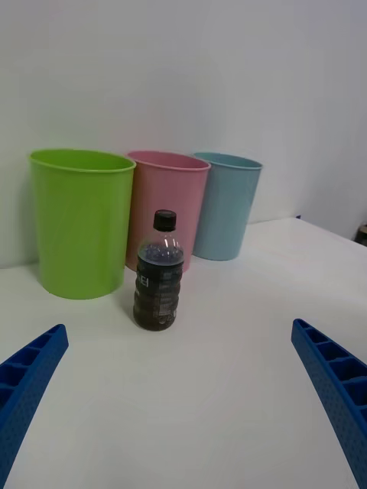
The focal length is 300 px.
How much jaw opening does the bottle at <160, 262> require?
0.065 meters

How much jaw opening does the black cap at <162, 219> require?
0.029 meters

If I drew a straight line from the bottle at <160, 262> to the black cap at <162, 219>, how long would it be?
0.059 meters

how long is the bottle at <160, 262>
0.187 meters

